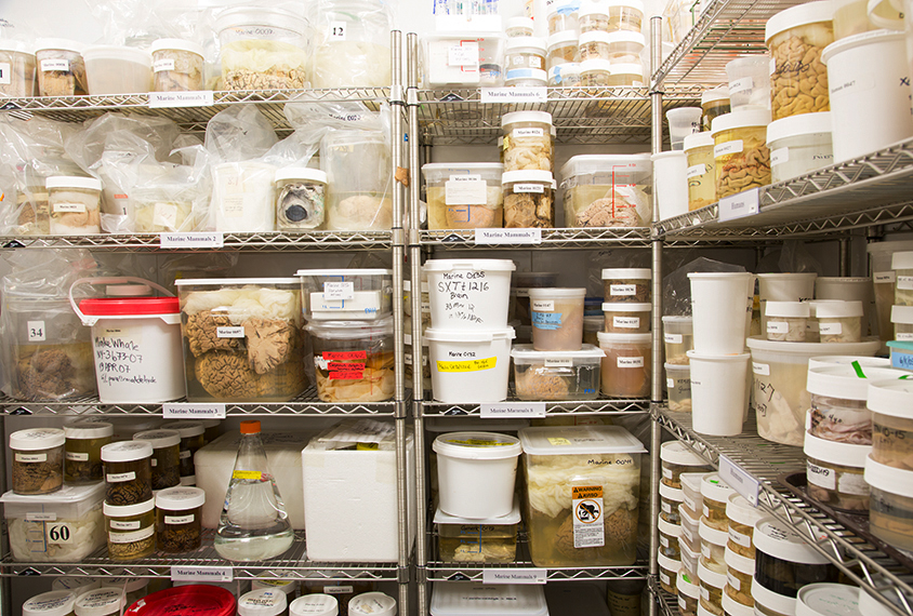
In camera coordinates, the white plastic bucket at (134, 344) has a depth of 1.39m.
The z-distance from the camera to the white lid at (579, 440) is 1.43m.
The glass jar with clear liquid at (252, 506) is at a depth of 1.41m.
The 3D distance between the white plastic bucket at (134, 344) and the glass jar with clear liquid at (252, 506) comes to 0.45m.
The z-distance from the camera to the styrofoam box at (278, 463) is 1.48m.
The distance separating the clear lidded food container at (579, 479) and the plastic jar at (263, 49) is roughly 1.17m.
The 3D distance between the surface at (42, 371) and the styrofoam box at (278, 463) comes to 0.58m.
